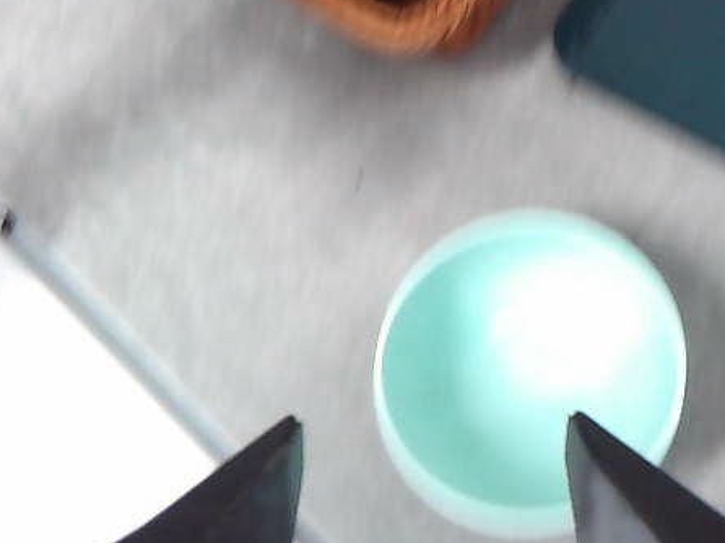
**Who is nearer to the camera, the teal bowl located at (529, 363) or the spot at pixel (103, 506)?**
The teal bowl located at (529, 363)

**What's the range from the camera to the spot at pixel (438, 275)? (Unit: cm)**
Around 30.2 cm

**How far does the spot at pixel (80, 415) lie from the point of view of this shot? (Unit: cm)**
Around 43.2 cm

